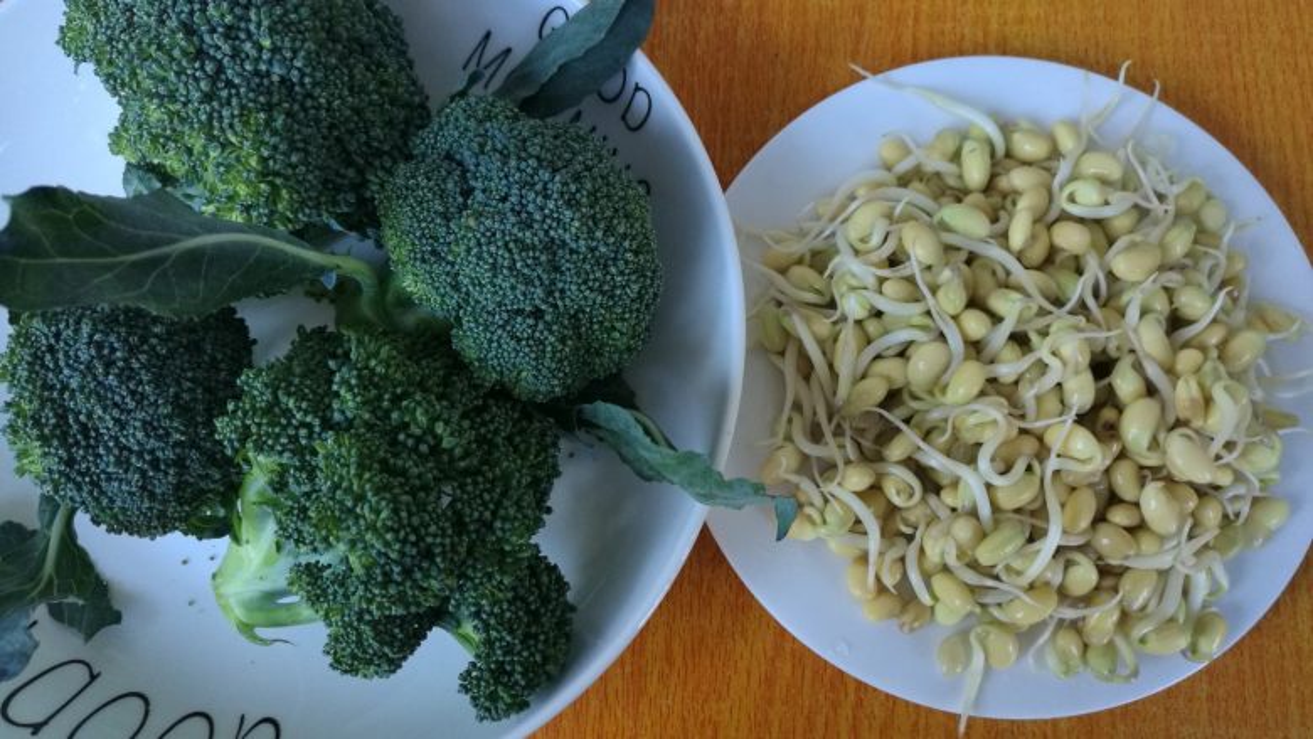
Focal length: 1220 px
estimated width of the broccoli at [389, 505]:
10 centimetres
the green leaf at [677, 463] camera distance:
35 centimetres
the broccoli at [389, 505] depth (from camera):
33 centimetres
